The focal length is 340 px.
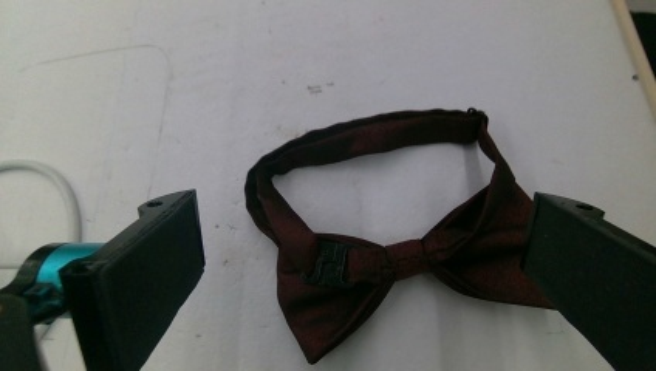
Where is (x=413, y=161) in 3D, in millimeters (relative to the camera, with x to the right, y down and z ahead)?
(45, -13, 175)

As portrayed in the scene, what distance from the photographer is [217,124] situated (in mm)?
206

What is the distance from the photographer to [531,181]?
161 mm

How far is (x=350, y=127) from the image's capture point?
173 mm

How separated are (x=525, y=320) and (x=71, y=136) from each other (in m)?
0.286

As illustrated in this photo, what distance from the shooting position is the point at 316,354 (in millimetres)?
143

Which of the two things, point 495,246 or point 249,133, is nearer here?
point 495,246

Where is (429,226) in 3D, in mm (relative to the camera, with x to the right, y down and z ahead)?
(49, 20, 163)

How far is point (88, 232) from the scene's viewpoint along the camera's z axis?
0.652ft

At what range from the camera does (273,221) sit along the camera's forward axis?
161 mm

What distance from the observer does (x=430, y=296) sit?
6.01 inches

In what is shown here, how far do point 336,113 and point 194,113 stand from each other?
0.301ft

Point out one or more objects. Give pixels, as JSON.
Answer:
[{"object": "cloth bow tie", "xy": [387, 255]}]

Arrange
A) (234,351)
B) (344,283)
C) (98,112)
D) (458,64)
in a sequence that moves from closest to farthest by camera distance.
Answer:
(344,283)
(234,351)
(458,64)
(98,112)

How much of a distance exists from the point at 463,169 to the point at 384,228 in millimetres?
50

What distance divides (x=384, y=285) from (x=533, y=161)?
9.6 centimetres

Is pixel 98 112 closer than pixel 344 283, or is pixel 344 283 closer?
pixel 344 283

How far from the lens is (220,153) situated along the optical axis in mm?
199
